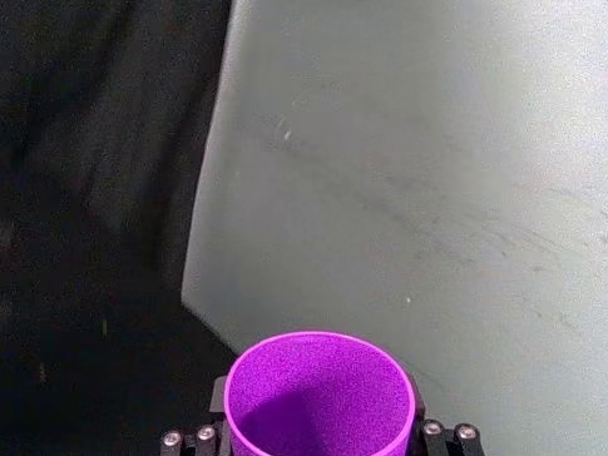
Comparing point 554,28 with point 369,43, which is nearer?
point 554,28

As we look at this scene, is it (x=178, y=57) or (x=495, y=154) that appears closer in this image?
(x=495, y=154)

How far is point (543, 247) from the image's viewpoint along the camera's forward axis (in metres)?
0.632

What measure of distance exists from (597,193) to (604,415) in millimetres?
267

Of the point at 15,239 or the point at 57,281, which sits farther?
the point at 15,239

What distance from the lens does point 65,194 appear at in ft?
2.419

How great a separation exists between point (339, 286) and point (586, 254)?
0.363m

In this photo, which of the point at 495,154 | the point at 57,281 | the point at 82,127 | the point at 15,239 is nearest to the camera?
the point at 57,281

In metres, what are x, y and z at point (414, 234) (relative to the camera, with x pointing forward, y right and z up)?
(0.736, 0.162, -0.010)

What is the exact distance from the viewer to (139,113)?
0.865 metres

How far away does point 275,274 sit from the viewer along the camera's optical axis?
2.990 feet

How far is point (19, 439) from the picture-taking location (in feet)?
1.311

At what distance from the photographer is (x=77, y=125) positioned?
2.731 ft

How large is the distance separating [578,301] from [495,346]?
4.83 inches

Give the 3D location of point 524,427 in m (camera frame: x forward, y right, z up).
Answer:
(0.671, 0.291, -0.264)

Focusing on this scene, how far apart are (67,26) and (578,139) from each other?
0.741m

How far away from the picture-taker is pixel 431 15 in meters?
0.686

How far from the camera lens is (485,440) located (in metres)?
0.706

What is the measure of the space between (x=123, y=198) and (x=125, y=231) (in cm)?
6.8

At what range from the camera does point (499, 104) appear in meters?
0.646

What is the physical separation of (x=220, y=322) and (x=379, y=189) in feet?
1.520

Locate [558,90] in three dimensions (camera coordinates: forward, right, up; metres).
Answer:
(0.603, 0.307, 0.166)

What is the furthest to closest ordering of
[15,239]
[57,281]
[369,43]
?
[369,43] > [15,239] > [57,281]
